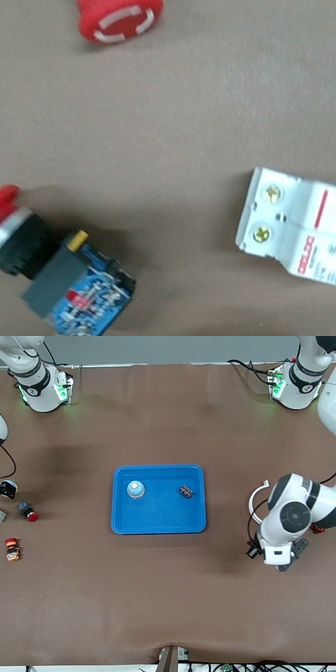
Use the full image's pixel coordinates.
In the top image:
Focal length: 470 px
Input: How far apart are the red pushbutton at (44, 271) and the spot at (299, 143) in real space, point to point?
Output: That's roughly 13 cm.
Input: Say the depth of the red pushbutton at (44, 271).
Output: 21 cm, roughly.
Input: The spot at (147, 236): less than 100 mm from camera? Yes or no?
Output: No.
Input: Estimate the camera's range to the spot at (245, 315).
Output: It's about 23 cm away.
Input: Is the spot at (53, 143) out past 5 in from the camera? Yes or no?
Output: Yes.
